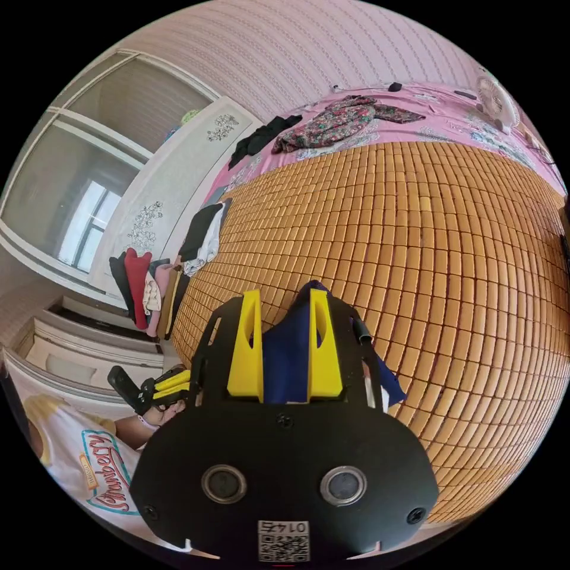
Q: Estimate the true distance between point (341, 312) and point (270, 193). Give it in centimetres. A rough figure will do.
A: around 51 centimetres
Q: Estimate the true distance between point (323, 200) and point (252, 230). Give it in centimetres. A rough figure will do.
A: around 22 centimetres
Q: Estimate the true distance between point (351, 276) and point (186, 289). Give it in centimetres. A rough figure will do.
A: around 63 centimetres
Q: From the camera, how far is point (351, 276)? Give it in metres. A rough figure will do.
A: around 0.25 metres
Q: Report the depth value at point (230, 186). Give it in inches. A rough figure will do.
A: around 30 inches
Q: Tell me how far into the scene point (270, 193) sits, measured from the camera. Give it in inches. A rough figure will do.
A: around 19 inches
